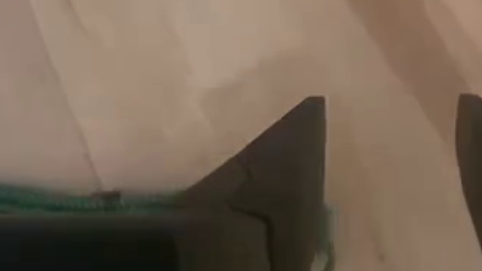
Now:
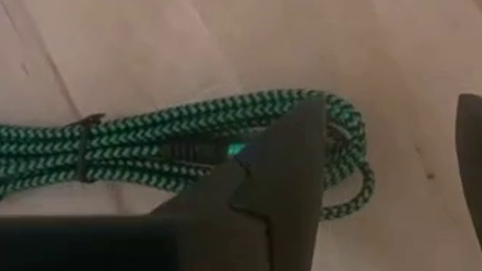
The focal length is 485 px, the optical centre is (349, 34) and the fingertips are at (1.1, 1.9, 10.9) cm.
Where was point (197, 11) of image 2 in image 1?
[202, 111]
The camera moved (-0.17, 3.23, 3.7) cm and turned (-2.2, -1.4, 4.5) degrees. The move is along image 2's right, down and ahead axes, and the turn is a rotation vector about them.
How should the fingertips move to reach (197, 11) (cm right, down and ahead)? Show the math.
Match in image 1: (202, 111)
Lens distortion: small
With the camera's turn undone = (202, 111) rotated by (2.2, 1.4, -4.5) degrees = (221, 102)
Parallax in y = 102 - 11 = 91 px
Pixels from centre = 102 - 34 = 68 px
Depth = (focal length * move down - pixels from centre * move ahead) / parallax = (485 * 3.23 - 68 * 3.7) / 91 = (1566.55 - 251.6) / 91 = 1314.95 / 91 = 14.5 cm
Right of the camera = (x - centre x) * depth / focal length = (197 - 349) * 14.5 / 485 = -4.5 cm
Down from the camera = (y - centre y) * depth / focal length = (11 - 34) * 14.5 / 485 = -0.7 cm
From the fingertips = (right, down, depth) - fingertips = (-4.5, -0.7, 14.5) - (1.1, 1.9, 10.9) = (-5.6, -2.6, 3.6) cm
Would closing now pinch that exact spot? no
